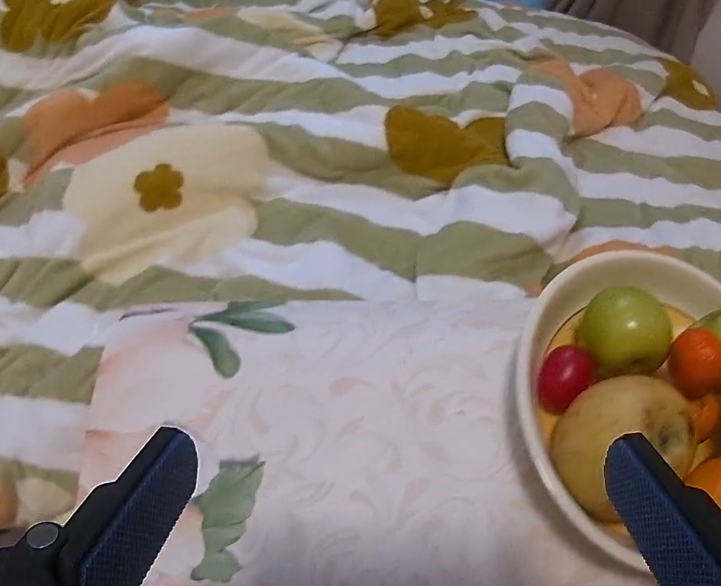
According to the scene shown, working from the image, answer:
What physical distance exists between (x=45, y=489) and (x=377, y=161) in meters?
0.555

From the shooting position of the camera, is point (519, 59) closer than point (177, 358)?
No

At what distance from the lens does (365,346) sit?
274mm

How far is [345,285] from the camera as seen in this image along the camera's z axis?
0.499m

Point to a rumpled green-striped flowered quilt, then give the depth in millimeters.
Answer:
(250, 153), 589 millimeters

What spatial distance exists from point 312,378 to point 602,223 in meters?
0.497

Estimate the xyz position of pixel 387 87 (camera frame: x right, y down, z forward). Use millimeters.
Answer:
(41, -341, 753)

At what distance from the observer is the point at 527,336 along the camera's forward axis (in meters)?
0.238

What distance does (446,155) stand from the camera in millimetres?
606

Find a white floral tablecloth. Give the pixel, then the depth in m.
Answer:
[376,522], 0.217 m

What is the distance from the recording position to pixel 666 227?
1.839 ft

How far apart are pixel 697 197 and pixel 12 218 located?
3.458 ft

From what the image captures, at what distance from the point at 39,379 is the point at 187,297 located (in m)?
0.199

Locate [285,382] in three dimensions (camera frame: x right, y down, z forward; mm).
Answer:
(-41, 49, 260)

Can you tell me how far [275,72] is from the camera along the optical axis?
0.703 m

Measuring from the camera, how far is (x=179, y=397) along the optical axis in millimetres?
252

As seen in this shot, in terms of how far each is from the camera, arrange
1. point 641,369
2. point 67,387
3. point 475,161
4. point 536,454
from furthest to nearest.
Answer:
point 475,161 > point 67,387 > point 641,369 > point 536,454

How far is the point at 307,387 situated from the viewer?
259 mm

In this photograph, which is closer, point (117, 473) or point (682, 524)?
point (682, 524)

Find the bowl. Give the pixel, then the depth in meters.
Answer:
[533, 357], 0.236 meters
